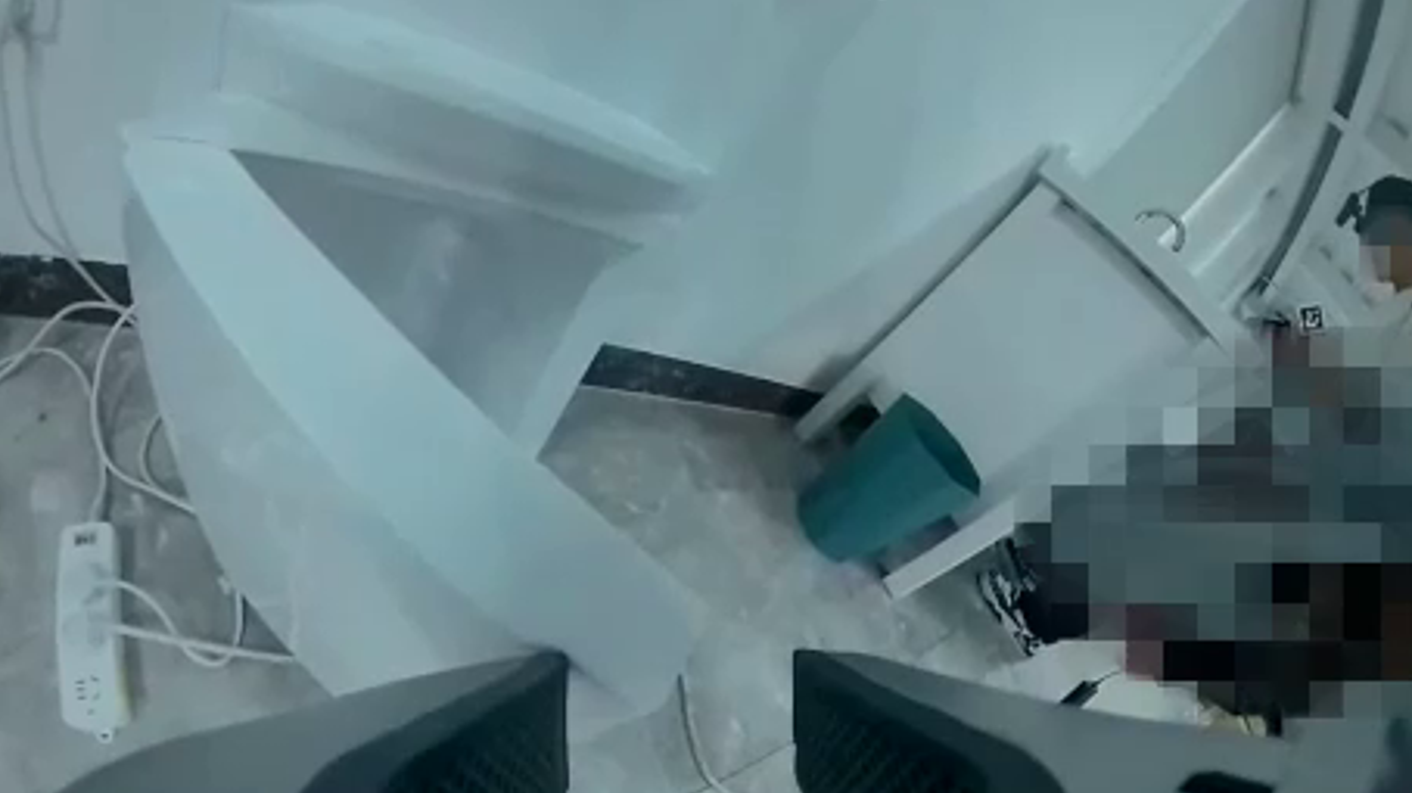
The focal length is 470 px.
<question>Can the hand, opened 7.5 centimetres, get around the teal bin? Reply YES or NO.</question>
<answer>NO</answer>
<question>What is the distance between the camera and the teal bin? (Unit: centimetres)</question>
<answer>~71.8 centimetres</answer>
